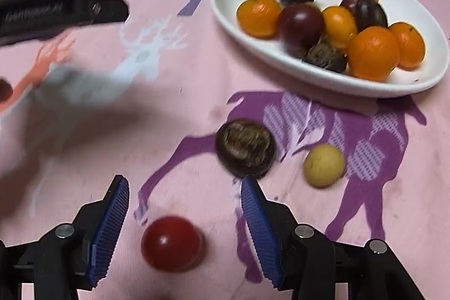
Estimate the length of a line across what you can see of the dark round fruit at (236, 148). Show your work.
True size ≈ 3.7 cm
Endpoints: (215, 148), (276, 148)
Apparent size = 276 - 215 = 61 px
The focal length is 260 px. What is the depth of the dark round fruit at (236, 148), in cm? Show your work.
Distance from the camera = focal length * true size / apparent size = 260 * 3.7 / 61 = 15.8 cm
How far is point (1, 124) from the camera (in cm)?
22.9
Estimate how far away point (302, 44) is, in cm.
18.5
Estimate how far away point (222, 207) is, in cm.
14.6
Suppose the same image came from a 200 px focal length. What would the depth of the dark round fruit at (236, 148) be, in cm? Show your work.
Distance from the camera = focal length * true size / apparent size = 200 * 3.7 / 61 = 12.1 cm
